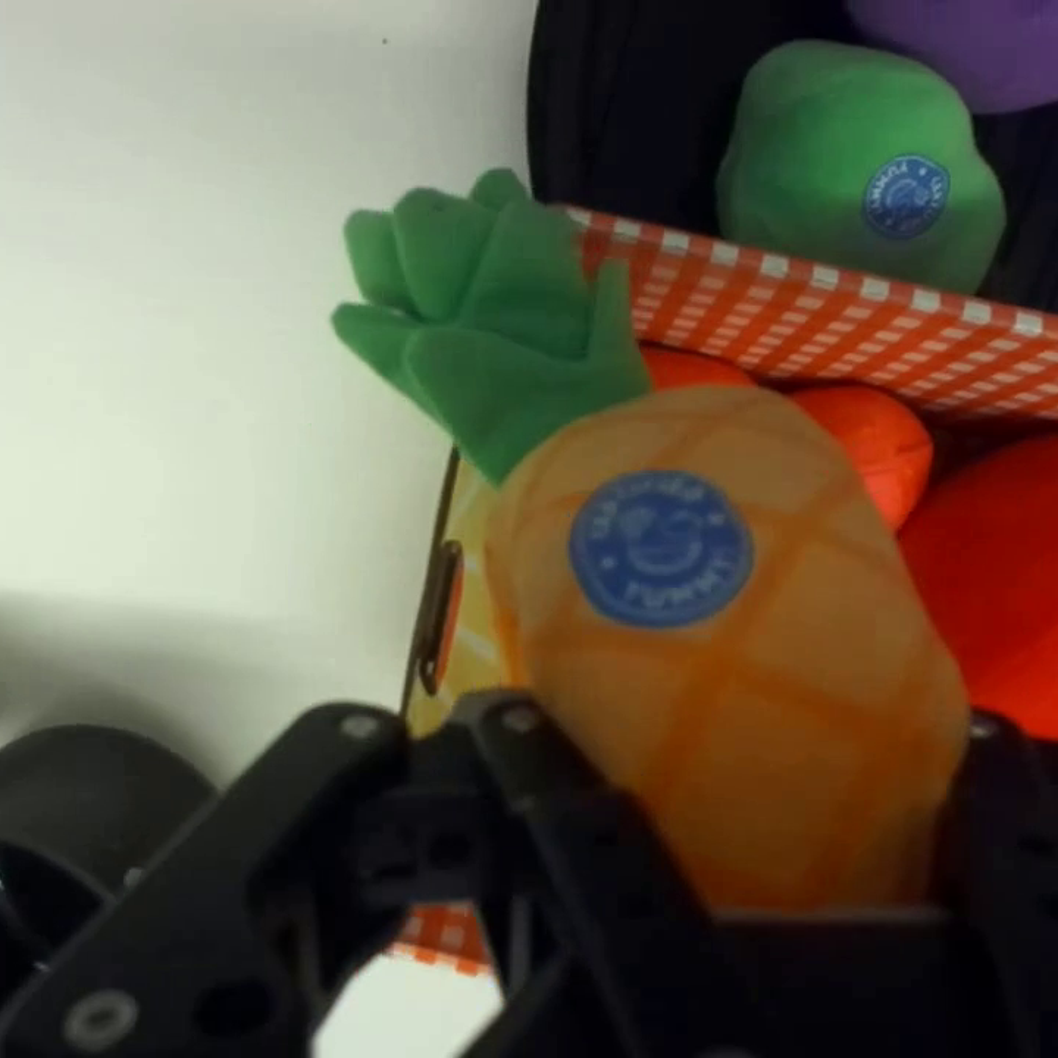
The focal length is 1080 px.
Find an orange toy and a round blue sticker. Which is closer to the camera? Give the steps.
Orange toy: at (873, 423), depth ≈ 27.9 cm
Round blue sticker: at (659, 531), depth ≈ 13.1 cm
Depths: 13.1 < 27.9
Answer: round blue sticker
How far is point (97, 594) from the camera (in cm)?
35.5
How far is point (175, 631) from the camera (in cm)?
35.7
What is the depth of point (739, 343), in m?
0.268
